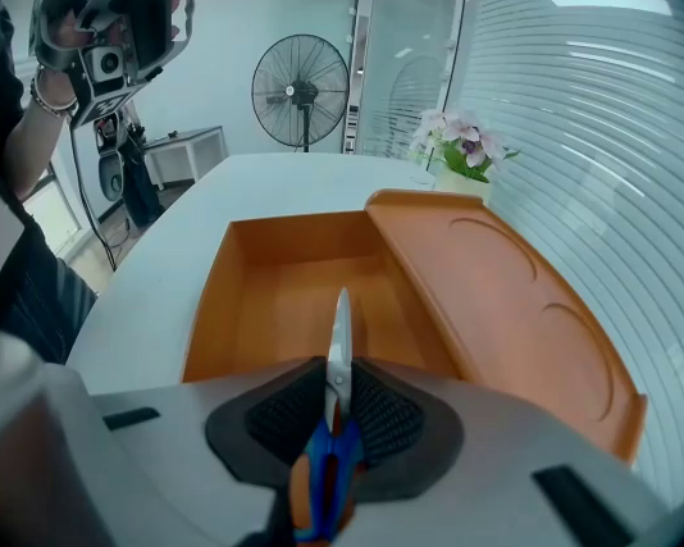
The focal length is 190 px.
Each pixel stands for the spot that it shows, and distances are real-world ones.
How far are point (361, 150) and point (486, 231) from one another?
1318mm

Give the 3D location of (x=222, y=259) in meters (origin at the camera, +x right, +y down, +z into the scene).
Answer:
(-0.084, -0.009, 0.121)

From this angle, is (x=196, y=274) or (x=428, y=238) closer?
(x=428, y=238)

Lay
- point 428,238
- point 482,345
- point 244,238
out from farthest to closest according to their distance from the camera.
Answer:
point 244,238
point 428,238
point 482,345

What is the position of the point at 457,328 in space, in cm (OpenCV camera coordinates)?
(5.6, 2.7, 8.4)

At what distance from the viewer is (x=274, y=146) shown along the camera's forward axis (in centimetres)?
191.5

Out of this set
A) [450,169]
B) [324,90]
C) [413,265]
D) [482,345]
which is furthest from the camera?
[324,90]

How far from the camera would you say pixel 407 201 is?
16.0 cm

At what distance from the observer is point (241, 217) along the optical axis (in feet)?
0.81

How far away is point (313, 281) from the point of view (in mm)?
172

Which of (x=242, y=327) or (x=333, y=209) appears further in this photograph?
(x=333, y=209)

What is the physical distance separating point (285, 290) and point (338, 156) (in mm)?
504

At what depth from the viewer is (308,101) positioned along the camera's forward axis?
0.98 meters

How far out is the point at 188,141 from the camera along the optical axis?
3.758 feet

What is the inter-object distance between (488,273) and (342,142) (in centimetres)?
233.1

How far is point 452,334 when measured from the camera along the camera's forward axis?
3.19 inches

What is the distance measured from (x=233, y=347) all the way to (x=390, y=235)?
0.451 feet

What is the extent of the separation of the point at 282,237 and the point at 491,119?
0.51 m

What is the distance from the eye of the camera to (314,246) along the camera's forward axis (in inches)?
6.91

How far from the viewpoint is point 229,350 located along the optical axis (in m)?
0.12

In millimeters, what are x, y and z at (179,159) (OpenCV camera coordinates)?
(-2030, -1411, 1747)

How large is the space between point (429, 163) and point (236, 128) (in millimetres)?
2312

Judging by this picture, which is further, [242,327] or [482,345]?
[242,327]
